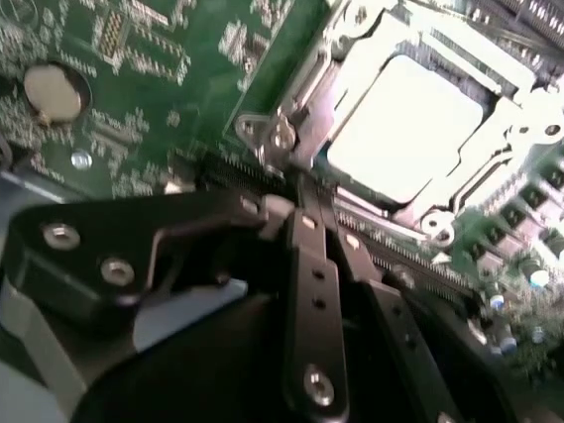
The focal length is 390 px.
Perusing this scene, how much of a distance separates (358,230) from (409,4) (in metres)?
0.087

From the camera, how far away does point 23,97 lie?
145 mm

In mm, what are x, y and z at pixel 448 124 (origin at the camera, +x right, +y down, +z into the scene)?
(57, -30, 134)

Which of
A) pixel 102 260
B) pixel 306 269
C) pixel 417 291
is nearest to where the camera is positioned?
pixel 102 260

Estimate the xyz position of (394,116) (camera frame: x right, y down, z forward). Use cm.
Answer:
(3.8, -3.2, 13.3)

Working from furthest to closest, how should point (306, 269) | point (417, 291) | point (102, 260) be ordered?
point (417, 291), point (306, 269), point (102, 260)

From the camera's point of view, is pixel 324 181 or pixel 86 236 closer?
pixel 86 236

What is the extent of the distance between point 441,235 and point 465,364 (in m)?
0.084

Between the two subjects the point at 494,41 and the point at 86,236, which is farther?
the point at 494,41

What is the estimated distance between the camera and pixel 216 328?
7.4cm

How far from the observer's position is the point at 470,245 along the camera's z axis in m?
0.170

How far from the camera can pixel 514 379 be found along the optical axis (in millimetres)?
90

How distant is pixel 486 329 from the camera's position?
0.173 meters

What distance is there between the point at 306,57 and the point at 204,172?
0.053 m

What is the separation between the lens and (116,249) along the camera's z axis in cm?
7.4

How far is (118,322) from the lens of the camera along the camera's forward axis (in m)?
0.067

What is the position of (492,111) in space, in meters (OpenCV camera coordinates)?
(0.071, -0.034, 0.132)

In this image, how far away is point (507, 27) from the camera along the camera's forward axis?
0.402ft

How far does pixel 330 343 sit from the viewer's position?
0.072 metres

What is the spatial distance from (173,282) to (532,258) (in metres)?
0.157

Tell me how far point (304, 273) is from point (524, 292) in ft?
0.479

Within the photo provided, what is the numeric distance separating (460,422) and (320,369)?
27 mm

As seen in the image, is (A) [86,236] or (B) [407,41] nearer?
(A) [86,236]
